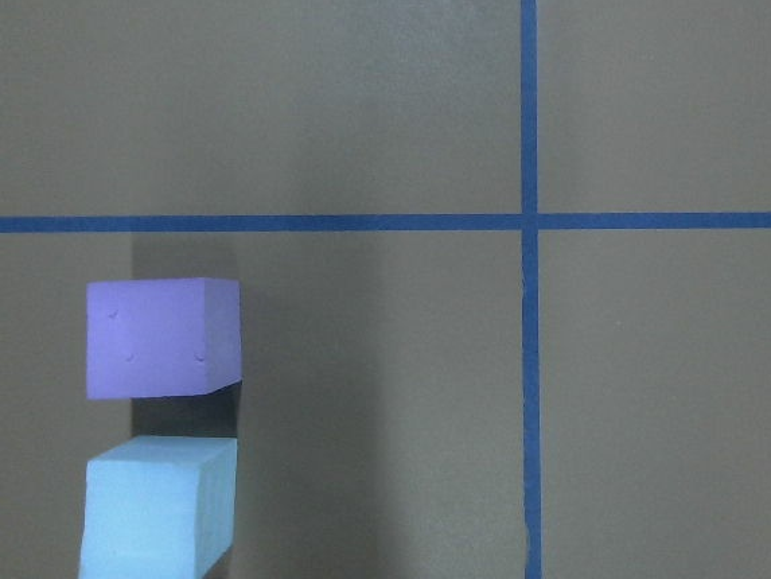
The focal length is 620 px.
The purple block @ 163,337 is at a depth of 31.9 cm.
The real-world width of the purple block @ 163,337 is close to 8.0 cm.
